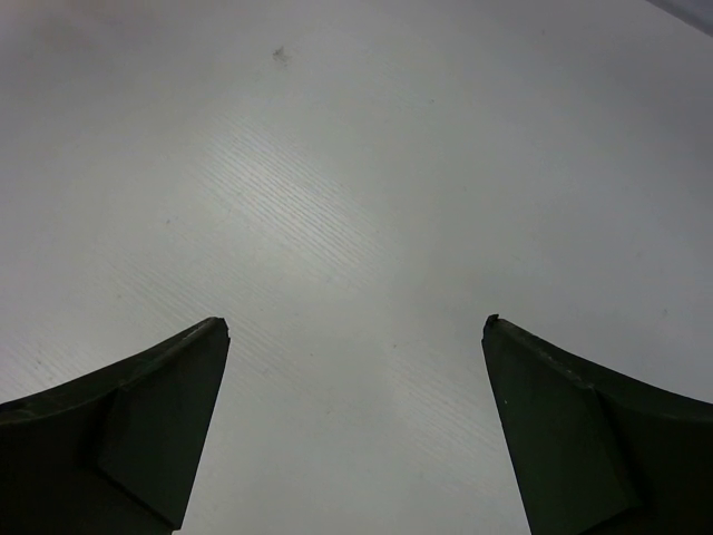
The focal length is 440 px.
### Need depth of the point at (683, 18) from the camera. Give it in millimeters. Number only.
406

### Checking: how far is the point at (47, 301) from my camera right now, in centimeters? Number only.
33.3

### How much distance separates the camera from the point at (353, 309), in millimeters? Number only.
336

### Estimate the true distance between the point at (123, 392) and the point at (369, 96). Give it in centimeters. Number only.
34.5

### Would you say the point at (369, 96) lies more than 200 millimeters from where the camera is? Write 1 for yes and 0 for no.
1

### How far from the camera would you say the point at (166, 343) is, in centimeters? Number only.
11.7

